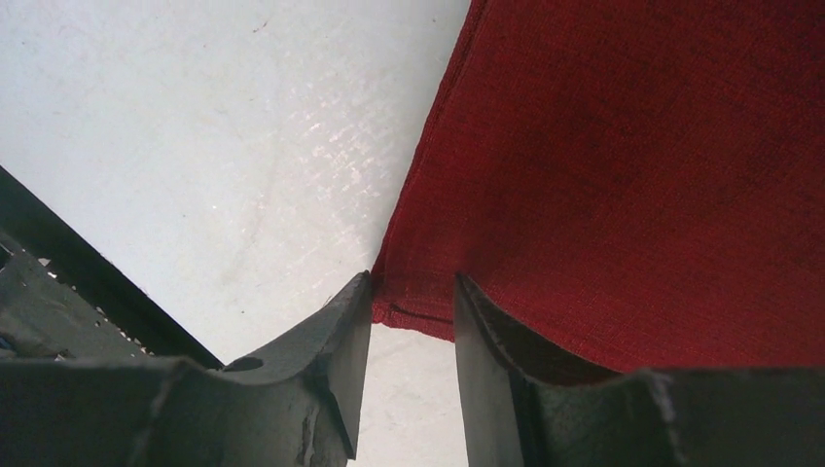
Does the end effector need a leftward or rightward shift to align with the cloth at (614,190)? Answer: Right.
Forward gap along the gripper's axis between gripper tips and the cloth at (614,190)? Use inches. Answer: About 0.4 in.
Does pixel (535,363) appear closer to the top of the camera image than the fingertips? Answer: No.
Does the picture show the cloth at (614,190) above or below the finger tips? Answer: Above.
